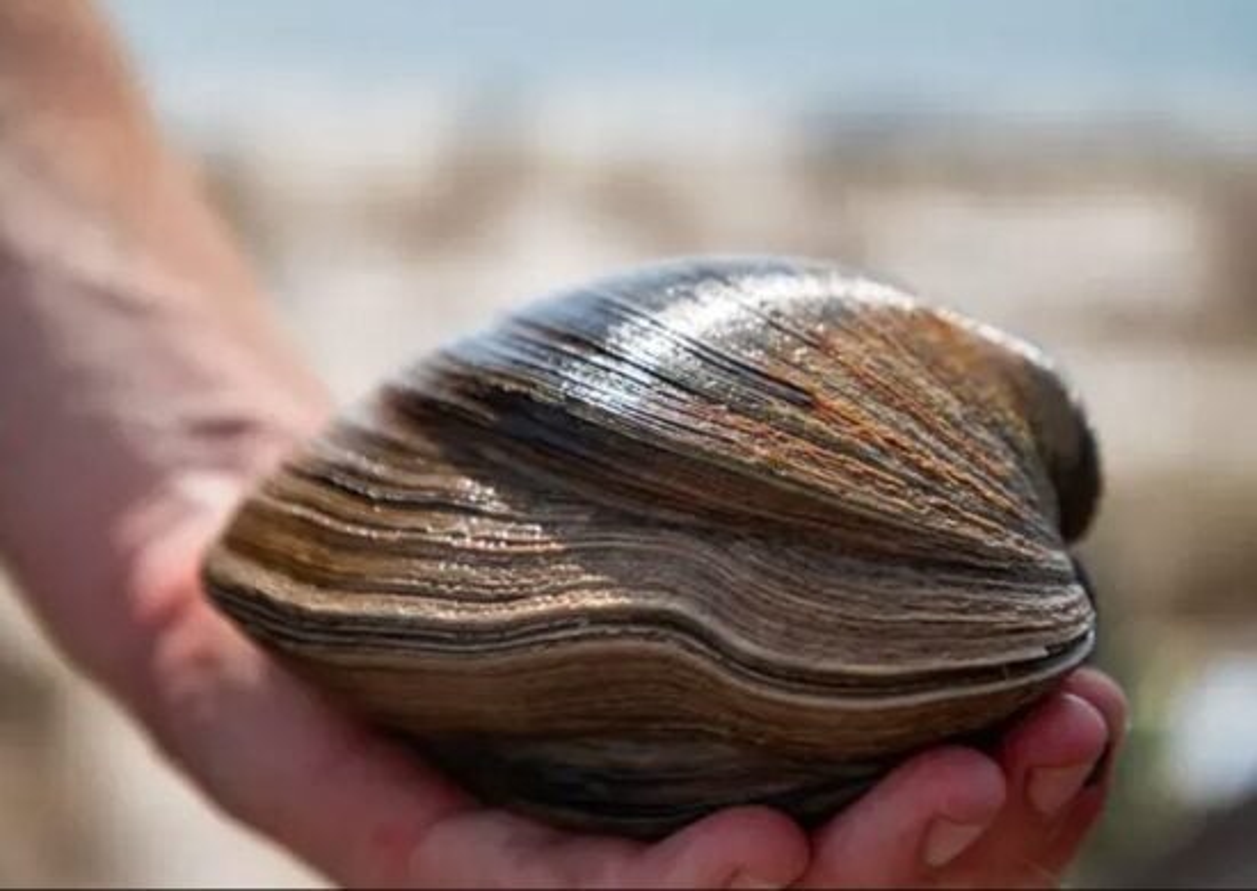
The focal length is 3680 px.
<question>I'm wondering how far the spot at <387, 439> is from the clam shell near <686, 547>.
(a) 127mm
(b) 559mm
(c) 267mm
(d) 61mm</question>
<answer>(d)</answer>
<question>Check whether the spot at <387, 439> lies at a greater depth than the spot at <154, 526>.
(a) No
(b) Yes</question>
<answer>(a)</answer>
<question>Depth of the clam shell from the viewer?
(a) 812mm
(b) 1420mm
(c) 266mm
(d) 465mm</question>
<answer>(d)</answer>
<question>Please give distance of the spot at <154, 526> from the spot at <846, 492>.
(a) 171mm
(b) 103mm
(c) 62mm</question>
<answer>(a)</answer>
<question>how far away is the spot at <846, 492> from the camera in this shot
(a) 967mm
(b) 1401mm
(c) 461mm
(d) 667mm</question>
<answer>(c)</answer>
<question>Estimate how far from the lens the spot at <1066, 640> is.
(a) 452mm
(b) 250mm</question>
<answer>(a)</answer>
